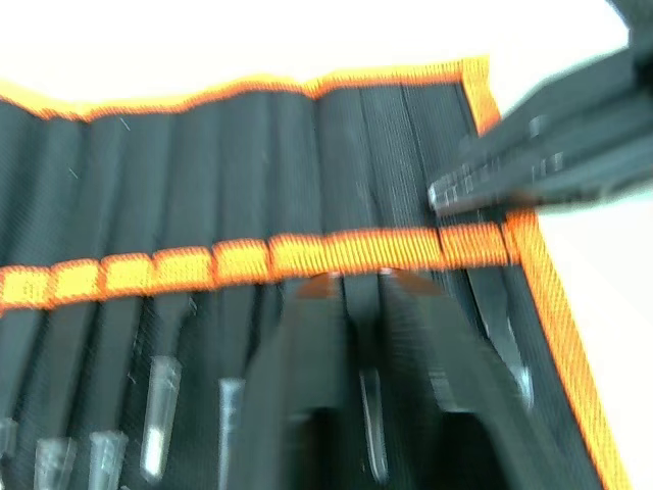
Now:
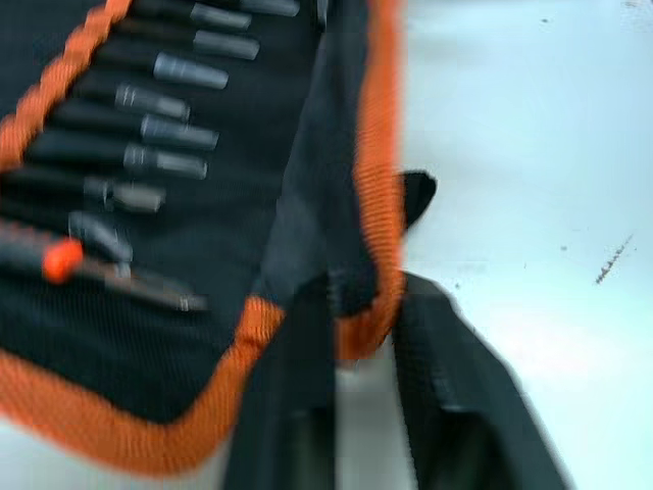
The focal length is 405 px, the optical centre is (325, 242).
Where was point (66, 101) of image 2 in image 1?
out of view
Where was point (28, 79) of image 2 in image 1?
out of view
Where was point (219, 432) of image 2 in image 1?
out of view
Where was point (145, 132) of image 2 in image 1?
out of view
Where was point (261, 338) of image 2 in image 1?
out of view
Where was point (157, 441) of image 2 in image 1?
out of view
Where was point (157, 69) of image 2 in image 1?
out of view
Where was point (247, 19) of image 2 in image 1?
out of view
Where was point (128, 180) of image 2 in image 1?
out of view
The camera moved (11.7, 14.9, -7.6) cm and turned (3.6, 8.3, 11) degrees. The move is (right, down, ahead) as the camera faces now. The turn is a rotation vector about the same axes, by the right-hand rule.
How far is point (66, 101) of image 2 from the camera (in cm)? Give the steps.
Same point in image 1: out of view, so can't triangulate
Estimated depth ≈ 13.7 cm
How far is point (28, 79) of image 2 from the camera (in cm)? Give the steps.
Same point in image 1: out of view, so can't triangulate
Estimated depth ≈ 13.9 cm
